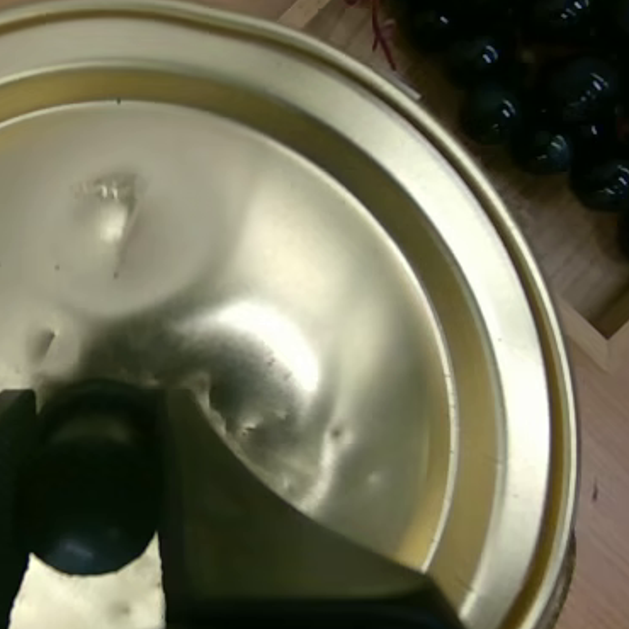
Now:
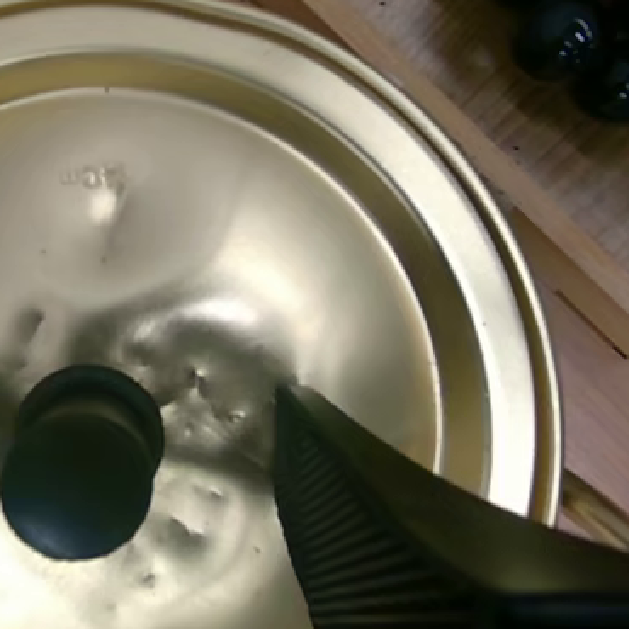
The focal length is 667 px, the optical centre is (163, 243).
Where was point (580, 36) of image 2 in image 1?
[506, 113]
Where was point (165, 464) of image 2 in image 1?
hidden
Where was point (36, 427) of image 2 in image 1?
on the gripper
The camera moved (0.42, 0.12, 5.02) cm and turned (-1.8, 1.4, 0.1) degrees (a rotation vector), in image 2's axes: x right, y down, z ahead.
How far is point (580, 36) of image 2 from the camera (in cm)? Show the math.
Same point in image 1: (506, 113)
Lens distortion: too large to triangulate
Depth by eye ≈ 15.0 cm
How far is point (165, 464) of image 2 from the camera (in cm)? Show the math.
Same point in image 1: hidden, so can't triangulate
Depth by eye ≈ 13.6 cm
